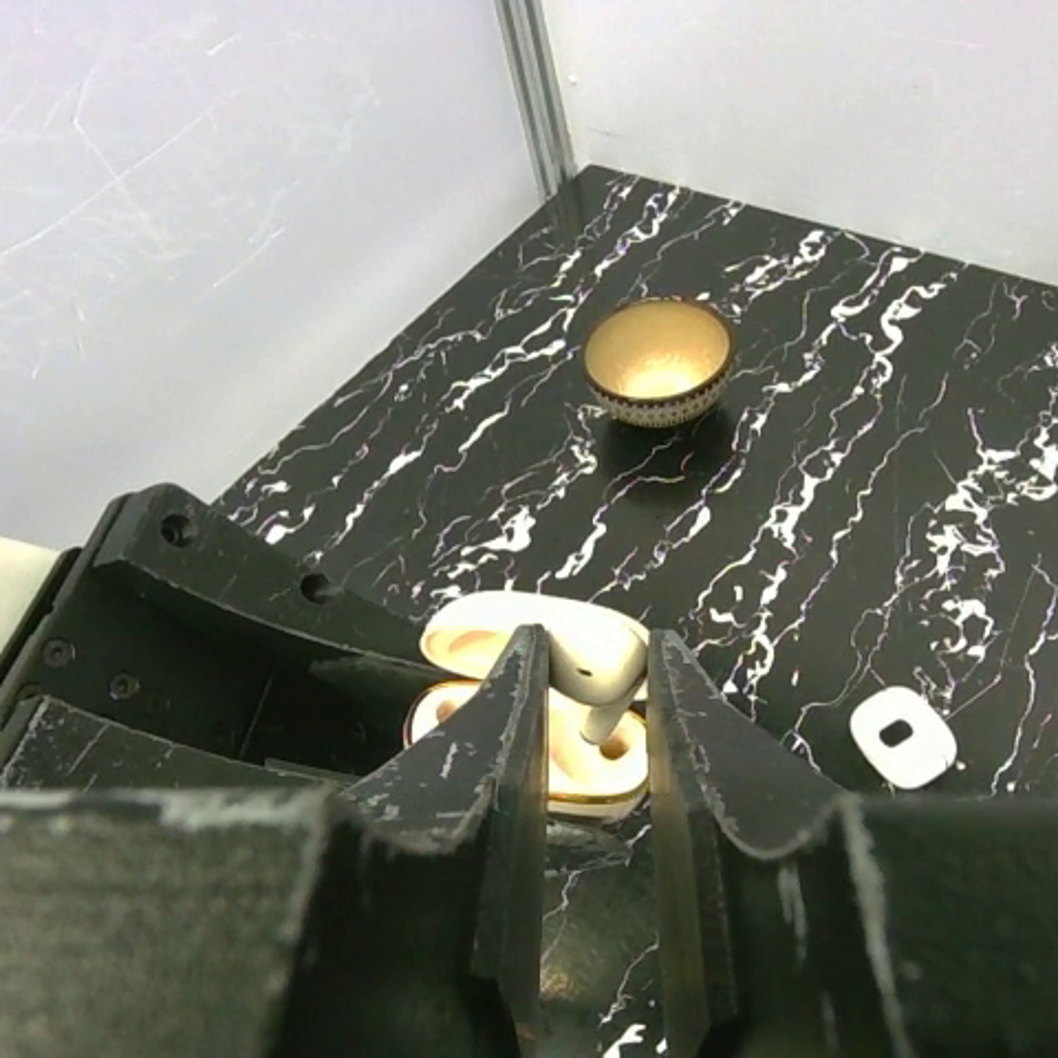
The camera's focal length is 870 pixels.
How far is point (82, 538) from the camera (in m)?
0.644
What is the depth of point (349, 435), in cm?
69.9
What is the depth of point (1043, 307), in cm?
67.1
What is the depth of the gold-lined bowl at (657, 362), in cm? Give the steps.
Physical span ≈ 10.7 cm
Opposite edges: (585, 363), (732, 363)
Span in pixels = 732 - 585 = 147 px
Distance = focal length × physical span / span in pixels = 870 × 10.7 / 147 = 63.3 cm
